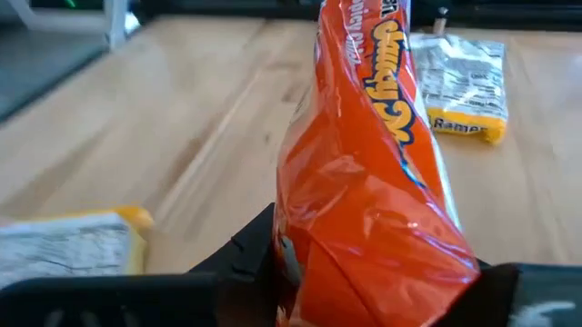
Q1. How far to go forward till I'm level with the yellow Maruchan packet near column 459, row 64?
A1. Around 15.6 centimeters forward.

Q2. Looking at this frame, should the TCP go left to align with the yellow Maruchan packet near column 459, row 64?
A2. No.

